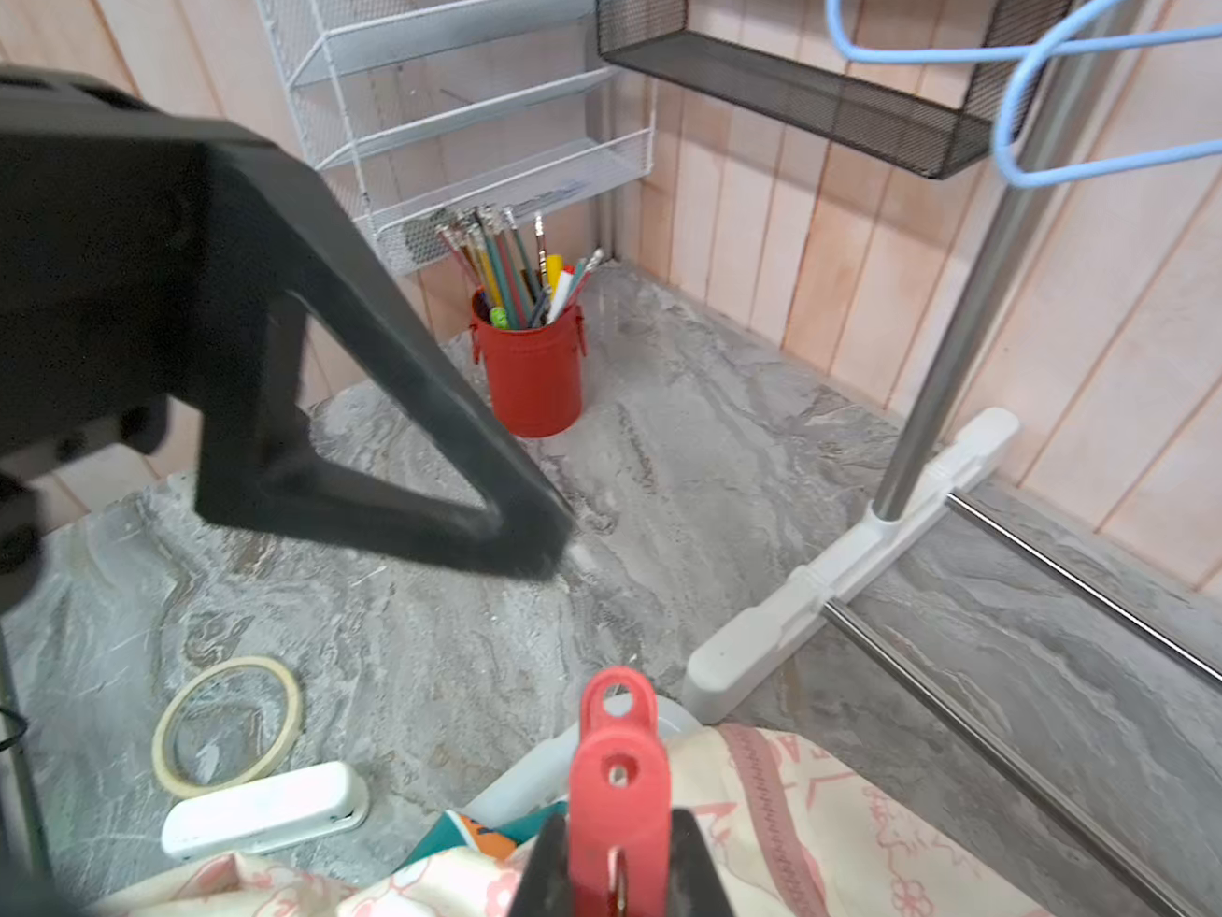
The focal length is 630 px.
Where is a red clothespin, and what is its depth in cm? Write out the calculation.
Location: (618, 821)
Opposite edges: (569, 863), (668, 865)
Size in the image = √((668 - 569)² + (865 - 863)²) = 99 px
Physical size ≈ 1.2 cm
Distance from the camera = focal length × physical size / size in the image = 630 × 1.2 / 99 = 7.6 cm
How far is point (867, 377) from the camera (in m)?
0.66
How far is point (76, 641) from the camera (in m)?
0.48
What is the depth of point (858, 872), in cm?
23.1
